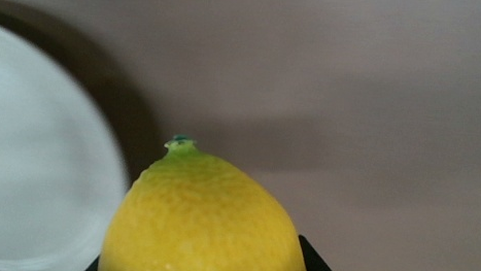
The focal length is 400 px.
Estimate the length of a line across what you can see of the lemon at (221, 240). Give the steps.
Physical size ≈ 5.4 cm
Edges: (104, 240), (298, 240)
Apparent size = 298 − 104 = 194 px
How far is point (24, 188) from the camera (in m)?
0.23
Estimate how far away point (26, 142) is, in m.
0.22
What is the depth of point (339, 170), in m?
0.22
